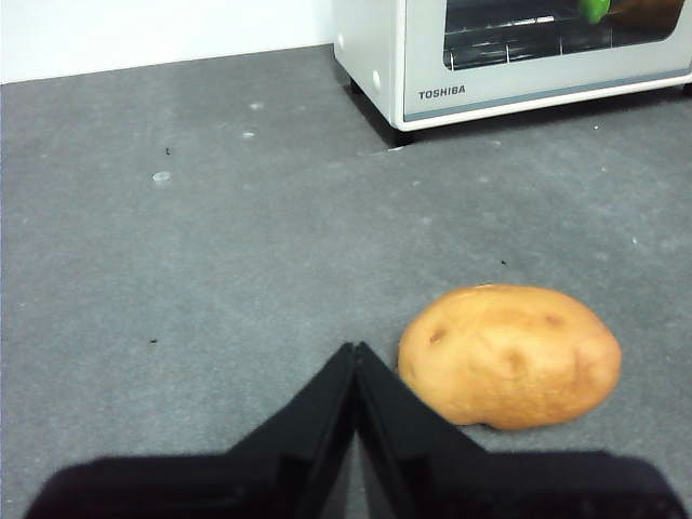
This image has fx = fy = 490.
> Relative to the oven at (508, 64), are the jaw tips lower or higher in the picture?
lower
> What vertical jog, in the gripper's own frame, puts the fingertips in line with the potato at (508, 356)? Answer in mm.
down: 35 millimetres
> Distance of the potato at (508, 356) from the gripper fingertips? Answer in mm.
98 millimetres
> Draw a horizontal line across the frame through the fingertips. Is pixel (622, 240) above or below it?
above
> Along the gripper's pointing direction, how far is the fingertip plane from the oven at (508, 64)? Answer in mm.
332 millimetres
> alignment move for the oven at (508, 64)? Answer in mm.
right: 126 millimetres; up: 80 millimetres
